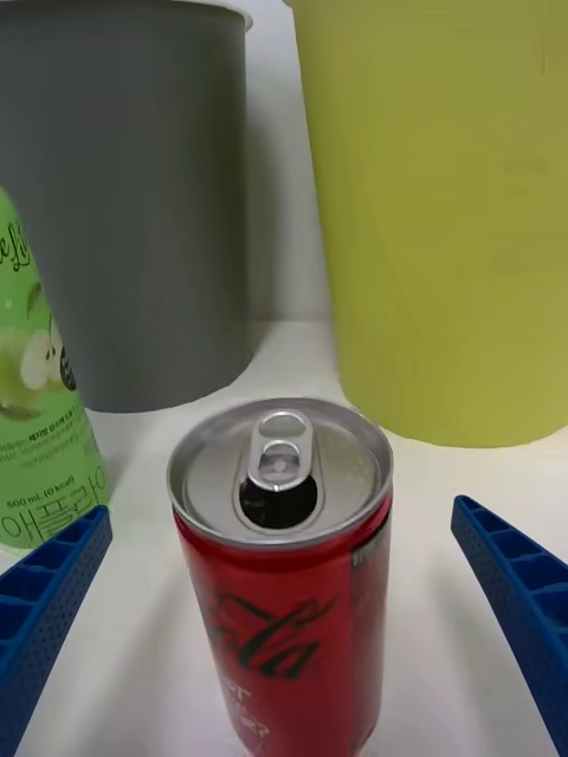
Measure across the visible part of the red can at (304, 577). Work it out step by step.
Physical size ≈ 4.7 cm
Edge pixels: (192, 577), (387, 577)
Size in the image = 387 - 192 = 195 px
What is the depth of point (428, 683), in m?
0.16
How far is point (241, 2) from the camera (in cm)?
34.1
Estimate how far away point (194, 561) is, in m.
0.10
